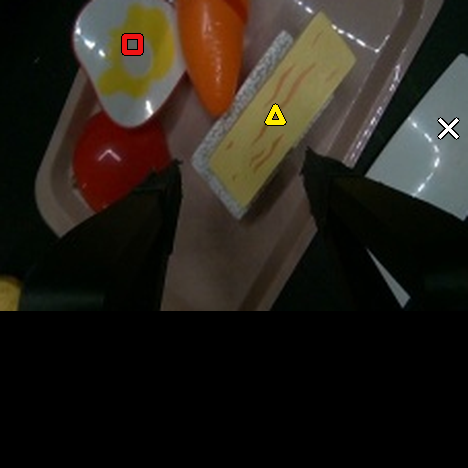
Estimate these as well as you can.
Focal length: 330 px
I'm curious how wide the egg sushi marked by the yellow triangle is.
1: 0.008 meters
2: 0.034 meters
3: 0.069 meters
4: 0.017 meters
2
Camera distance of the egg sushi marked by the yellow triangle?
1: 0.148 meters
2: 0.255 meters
1
